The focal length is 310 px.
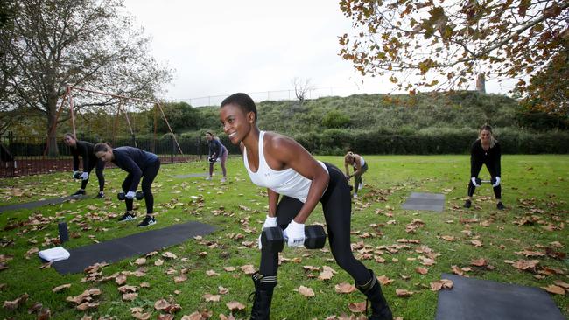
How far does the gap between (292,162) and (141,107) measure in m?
22.5

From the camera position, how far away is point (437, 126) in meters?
35.2

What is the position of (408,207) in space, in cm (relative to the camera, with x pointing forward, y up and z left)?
(757, -116, -301)

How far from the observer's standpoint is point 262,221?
630 centimetres

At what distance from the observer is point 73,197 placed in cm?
876

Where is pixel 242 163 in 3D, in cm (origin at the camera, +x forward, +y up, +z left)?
(2011, -20, 274)

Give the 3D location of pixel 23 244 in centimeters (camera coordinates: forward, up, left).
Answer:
(507, -137, 425)

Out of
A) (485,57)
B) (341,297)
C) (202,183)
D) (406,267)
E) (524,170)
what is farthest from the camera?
(524,170)

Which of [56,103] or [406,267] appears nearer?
[406,267]

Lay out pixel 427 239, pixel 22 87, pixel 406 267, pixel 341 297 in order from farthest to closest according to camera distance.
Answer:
pixel 22 87 → pixel 427 239 → pixel 406 267 → pixel 341 297

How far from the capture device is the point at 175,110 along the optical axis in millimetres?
36594

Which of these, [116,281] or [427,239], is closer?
[116,281]

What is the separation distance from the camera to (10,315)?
3047 mm

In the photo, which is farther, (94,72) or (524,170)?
(94,72)

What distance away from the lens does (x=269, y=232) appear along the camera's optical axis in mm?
2371

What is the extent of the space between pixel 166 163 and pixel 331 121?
22.8m

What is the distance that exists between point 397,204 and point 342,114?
32.7 m

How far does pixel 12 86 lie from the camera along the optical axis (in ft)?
57.8

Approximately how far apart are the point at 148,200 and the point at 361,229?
415cm

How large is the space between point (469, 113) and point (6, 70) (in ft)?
137

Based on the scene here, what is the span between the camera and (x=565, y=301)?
125 inches

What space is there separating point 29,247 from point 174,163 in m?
16.1

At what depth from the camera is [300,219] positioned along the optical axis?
2443 mm
